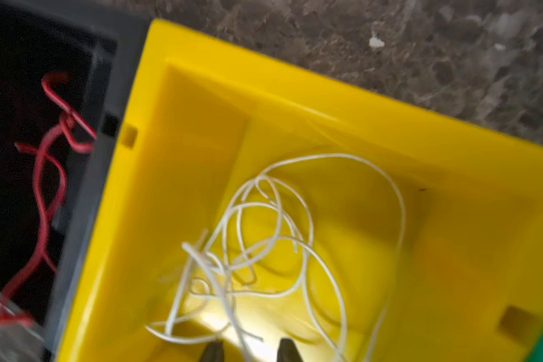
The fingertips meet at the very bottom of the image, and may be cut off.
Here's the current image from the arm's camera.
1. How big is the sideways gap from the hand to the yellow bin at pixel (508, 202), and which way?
right: 6.0 centimeters
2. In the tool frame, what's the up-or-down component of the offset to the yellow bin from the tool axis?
up: 5.7 centimeters
